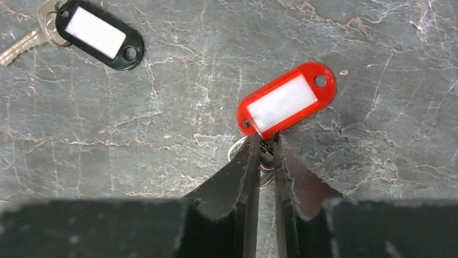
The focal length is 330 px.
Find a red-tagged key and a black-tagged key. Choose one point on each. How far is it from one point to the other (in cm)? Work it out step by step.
Red-tagged key: pixel (299, 93), depth ≈ 14.7 cm
Black-tagged key: pixel (89, 27), depth ≈ 16.3 cm
Offset across the image ≈ 10.7 cm
Depth offset = 16.3 − 14.7 = 1.6 cm
Total distance = √(offset across the image² + depth offset²) = √(10.7² + 1.6²) = 10.8 cm
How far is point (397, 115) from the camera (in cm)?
14.8
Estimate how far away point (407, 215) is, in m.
0.03
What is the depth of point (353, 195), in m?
0.15
